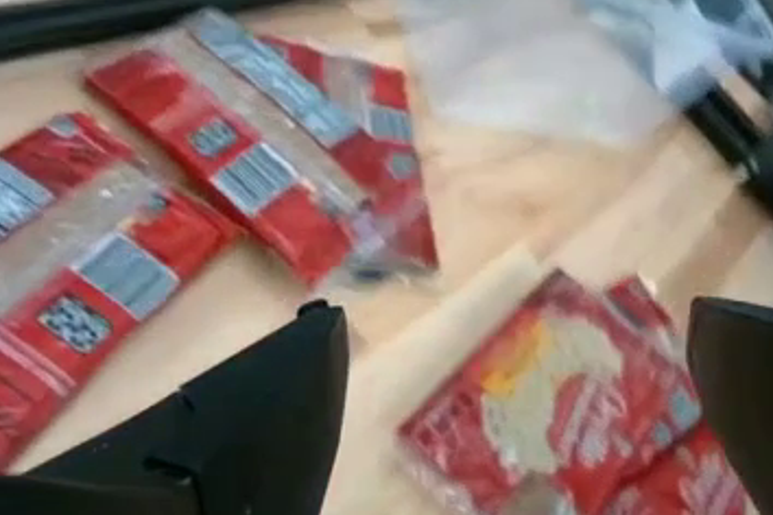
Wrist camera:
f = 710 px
[request] Along the approach direction, how far is the barcode @ (x=254, y=180) past the fingertips?
[reply] The barcode @ (x=254, y=180): 26.1 cm.
[request] For alignment with the barcode @ (x=254, y=180), would you move the gripper left or right?
[reply] It's left for the barcode @ (x=254, y=180).
